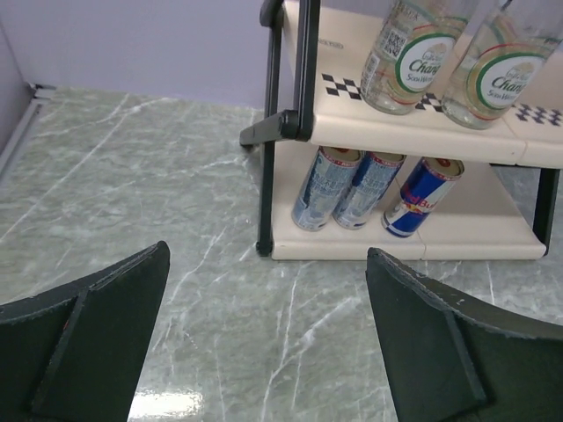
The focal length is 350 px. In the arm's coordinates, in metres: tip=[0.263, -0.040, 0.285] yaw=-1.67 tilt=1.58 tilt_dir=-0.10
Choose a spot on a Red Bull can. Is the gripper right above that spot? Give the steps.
Red Bull can: at (435, 176)
Where the gripper would land: (216, 396)
Offset right in the image ≈ 0.221 m
Offset up in the image ≈ 0.221 m
Image right, in the arm's axes = (cos(yaw), sin(yaw)) = (cos(-1.67), sin(-1.67)) = (-0.099, -0.995)
Image up, in the arm's axes = (-sin(yaw), cos(yaw)) = (0.995, -0.099)
Move = offset right × image right + offset up × image up = 0.221 × (-0.099, -0.995) + 0.221 × (0.995, -0.099) = (0.198, -0.242) m
Target = tip + move = (0.263, -0.040) + (0.198, -0.242) = (0.461, -0.282) m
Distance to move = √(0.198² + (-0.242)²) = 0.313 m
Lined up (within 0.02 m)? 0.313 ≥ 0.02, so no
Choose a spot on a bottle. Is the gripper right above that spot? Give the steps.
Bottle: at (420, 31)
Where the gripper would land: (216, 396)
Offset right in the image ≈ 0.109 m
Offset up in the image ≈ 0.202 m
Image right, in the arm's axes = (cos(yaw), sin(yaw)) = (cos(-1.67), sin(-1.67)) = (-0.099, -0.995)
Image up, in the arm's axes = (-sin(yaw), cos(yaw)) = (0.995, -0.099)
Move = offset right × image right + offset up × image up = 0.109 × (-0.099, -0.995) + 0.202 × (0.995, -0.099) = (0.190, -0.128) m
Target = tip + move = (0.263, -0.040) + (0.190, -0.128) = (0.453, -0.168) m
Distance to move = √(0.190² + (-0.128)²) = 0.229 m
Lined up (within 0.02 m)? 0.229 ≥ 0.02, so no
